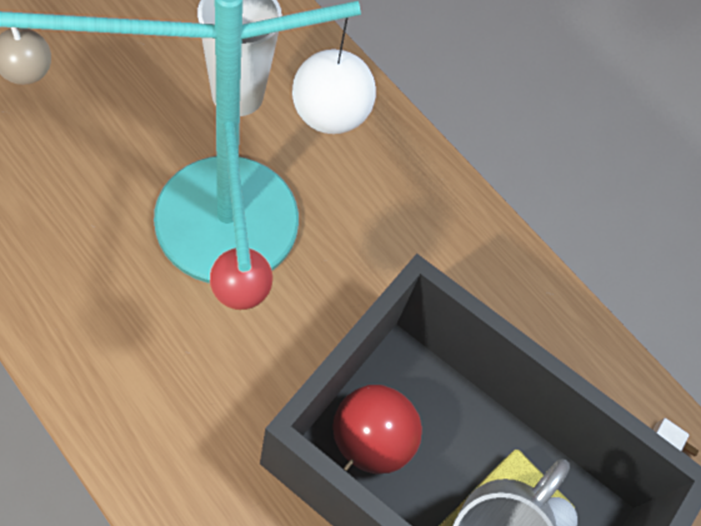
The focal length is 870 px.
**Work out whether the ball @ (21, 56) or pixel (464, 301) is the more distant one.**
The farther one is pixel (464, 301).

**I'd like the distance from the camera to pixel (549, 449).**
0.814 meters.

**Find the distance between pixel (515, 395) and the camera.**
Close to 0.792 meters.

**What distance is pixel (196, 238) from the camera at?**
It's about 0.849 meters away.

